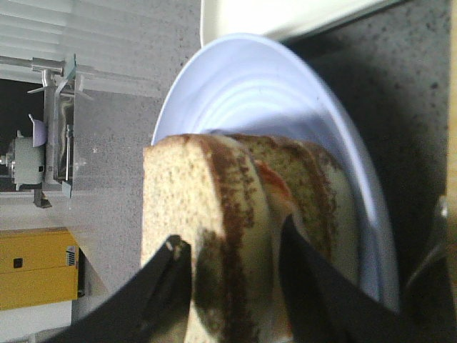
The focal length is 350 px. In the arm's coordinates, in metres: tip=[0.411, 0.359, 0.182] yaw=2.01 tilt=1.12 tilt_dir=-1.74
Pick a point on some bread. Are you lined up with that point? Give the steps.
Bread: at (203, 194)
Where the gripper would land if lowered vertically: (235, 259)
Error right in the picture: about 0.007 m (measured parallel to the ground, though from here the point appears left of the landing spot)
Error up in the picture: about 0.020 m
Picture right, in the arm's axes = (cos(yaw), sin(yaw)) = (cos(2.01), sin(2.01)) = (-0.425, 0.905)
Picture up, in the arm's axes = (-sin(yaw), cos(yaw)) = (-0.905, -0.425)
Move = error right * picture right + error up * picture up = 0.007 * (-0.425, 0.905) + 0.020 * (-0.905, -0.425) = (-0.021, -0.002) m
Target = tip + move = (0.411, 0.359) + (-0.021, -0.002) = (0.390, 0.357) m
Distance to move = sqrt((-0.021)^2 + (-0.002)^2) = 0.021 m
Lined up (within 0.02 m)? 0.021 >= 0.02, so no
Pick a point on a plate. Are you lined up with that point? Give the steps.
Plate: at (245, 83)
Where the gripper would land if lowered vertically: (235, 259)
Error right in the picture: about -0.046 m (measured parallel to the ground, though from here the point appears right of the landing spot)
Error up in the picture: about 0.086 m
Picture right, in the arm's axes = (cos(yaw), sin(yaw)) = (cos(2.01), sin(2.01)) = (-0.425, 0.905)
Picture up, in the arm's axes = (-sin(yaw), cos(yaw)) = (-0.905, -0.425)
Move = error right * picture right + error up * picture up = -0.046 * (-0.425, 0.905) + 0.086 * (-0.905, -0.425) = (-0.058, -0.078) m
Target = tip + move = (0.411, 0.359) + (-0.058, -0.078) = (0.353, 0.281) m
Distance to move = sqrt((-0.058)^2 + (-0.078)^2) = 0.097 m
Lined up (within 0.02 m)? 0.097 >= 0.02, so no
